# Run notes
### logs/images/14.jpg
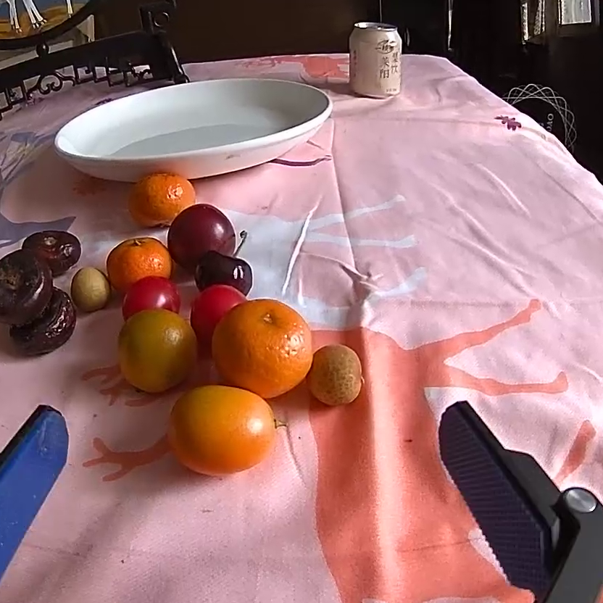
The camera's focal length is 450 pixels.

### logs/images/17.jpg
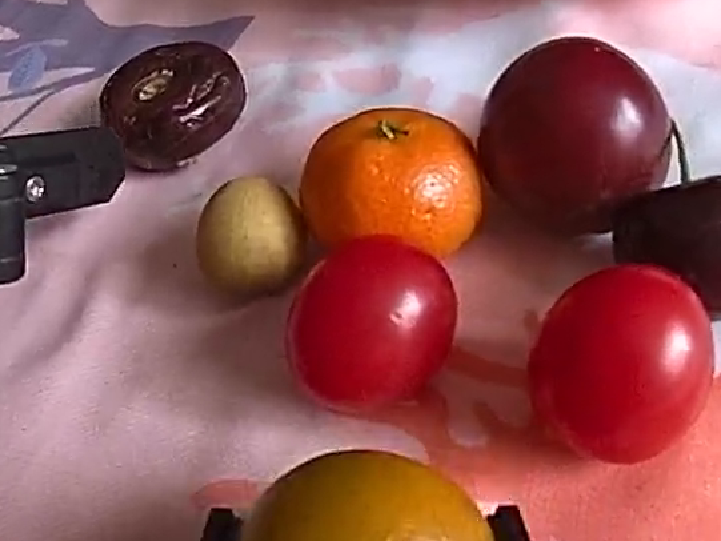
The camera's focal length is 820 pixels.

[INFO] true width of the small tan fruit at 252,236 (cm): 2.3
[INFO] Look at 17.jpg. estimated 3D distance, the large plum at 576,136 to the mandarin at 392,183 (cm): 3.6
